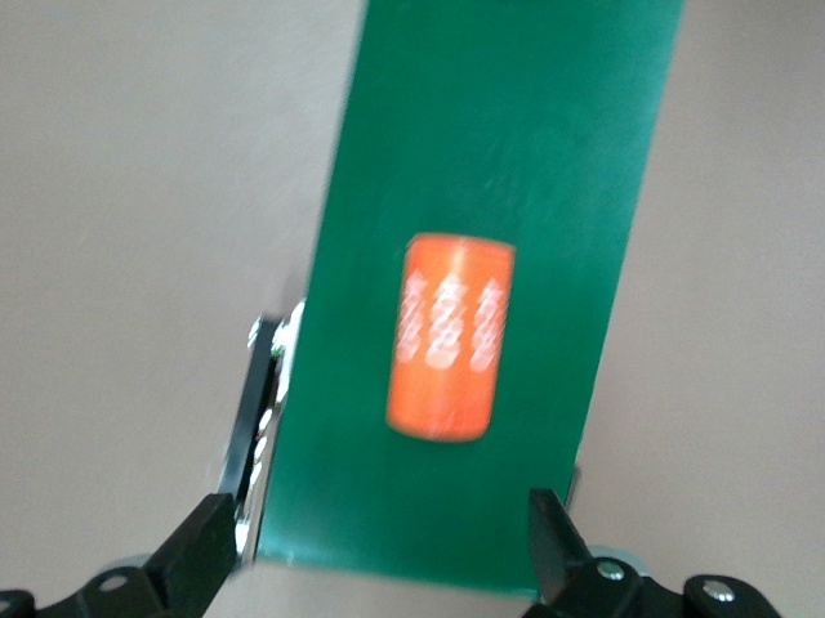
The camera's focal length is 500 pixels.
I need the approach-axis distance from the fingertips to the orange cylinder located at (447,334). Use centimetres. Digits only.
6.8
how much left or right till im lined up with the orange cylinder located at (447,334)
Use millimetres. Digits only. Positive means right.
24
